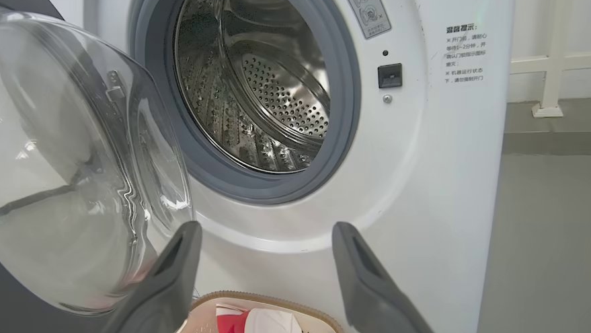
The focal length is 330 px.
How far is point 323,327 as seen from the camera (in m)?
0.437

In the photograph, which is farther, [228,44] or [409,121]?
[228,44]

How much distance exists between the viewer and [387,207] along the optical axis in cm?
35.6

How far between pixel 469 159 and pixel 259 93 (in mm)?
480

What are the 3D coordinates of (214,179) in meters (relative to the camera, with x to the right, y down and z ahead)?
(-0.118, 0.020, 0.477)

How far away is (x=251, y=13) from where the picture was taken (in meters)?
0.619

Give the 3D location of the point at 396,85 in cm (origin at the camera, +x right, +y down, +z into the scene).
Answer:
(8.9, -7.2, 30.7)

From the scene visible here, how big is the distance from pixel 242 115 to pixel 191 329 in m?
0.416

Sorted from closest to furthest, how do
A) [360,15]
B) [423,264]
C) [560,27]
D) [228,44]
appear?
1. [360,15]
2. [423,264]
3. [228,44]
4. [560,27]

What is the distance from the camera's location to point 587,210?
691 mm

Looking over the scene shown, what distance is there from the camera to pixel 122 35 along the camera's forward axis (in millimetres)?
385

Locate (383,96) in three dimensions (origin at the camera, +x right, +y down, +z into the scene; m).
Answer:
(0.081, -0.064, 0.318)

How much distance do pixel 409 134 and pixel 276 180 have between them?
20.0cm

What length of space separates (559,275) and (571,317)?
0.282 feet

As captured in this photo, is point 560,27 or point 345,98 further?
point 560,27

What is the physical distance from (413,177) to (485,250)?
0.097 m

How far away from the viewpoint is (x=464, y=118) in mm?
283

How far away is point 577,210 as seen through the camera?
69.5 cm

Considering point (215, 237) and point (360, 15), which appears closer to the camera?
point (360, 15)

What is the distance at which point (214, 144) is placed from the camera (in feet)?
1.695

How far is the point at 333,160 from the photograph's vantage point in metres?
0.373

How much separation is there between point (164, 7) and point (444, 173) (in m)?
0.344

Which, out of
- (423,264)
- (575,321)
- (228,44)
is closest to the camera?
(423,264)
